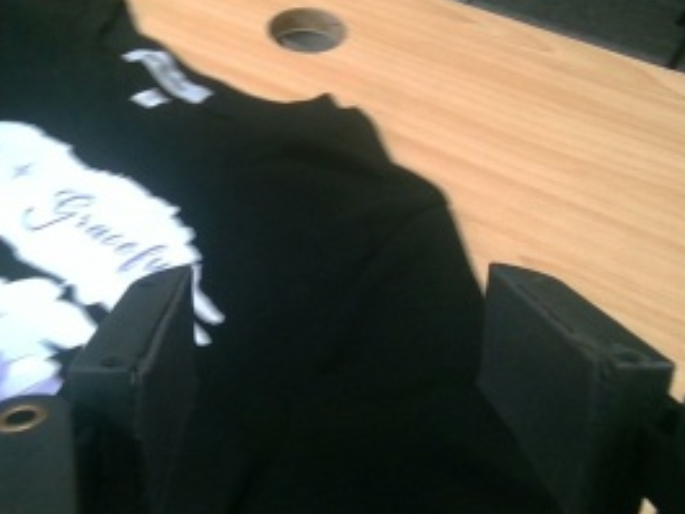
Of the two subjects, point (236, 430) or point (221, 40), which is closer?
point (236, 430)

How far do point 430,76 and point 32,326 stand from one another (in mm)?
258

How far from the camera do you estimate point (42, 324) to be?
211mm

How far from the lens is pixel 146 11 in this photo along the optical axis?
0.355 metres

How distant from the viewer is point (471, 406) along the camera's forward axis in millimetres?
222

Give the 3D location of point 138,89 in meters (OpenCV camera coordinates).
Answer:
(-0.111, -0.091, 0.296)

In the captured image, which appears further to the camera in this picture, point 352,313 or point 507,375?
point 352,313

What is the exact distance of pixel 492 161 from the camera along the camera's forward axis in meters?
0.307

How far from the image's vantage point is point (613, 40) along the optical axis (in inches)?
64.19

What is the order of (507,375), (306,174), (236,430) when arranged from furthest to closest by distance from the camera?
(306,174)
(236,430)
(507,375)

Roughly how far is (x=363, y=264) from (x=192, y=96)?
13.4 cm

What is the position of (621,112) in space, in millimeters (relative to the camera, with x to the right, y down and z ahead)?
(161, -84, 345)

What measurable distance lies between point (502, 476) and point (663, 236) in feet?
0.511

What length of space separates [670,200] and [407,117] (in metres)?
0.142

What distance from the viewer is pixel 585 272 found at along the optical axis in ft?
0.889

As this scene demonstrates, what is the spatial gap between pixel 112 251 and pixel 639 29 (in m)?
1.836

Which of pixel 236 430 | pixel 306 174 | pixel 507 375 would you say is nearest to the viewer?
pixel 507 375

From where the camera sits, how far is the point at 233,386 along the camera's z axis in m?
0.210

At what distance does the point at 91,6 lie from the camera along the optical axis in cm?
33.2

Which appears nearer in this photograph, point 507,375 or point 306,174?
point 507,375

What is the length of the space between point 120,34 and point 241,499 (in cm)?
27.2

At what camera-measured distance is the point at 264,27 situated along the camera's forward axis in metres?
0.358

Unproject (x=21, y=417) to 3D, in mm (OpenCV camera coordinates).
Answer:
(-37, 18, 61)
